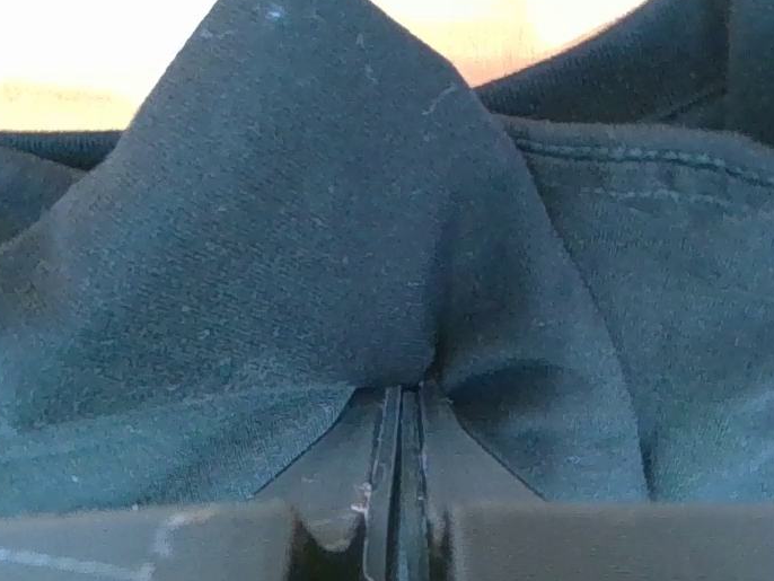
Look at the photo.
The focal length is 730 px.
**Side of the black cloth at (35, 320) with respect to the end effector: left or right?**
left

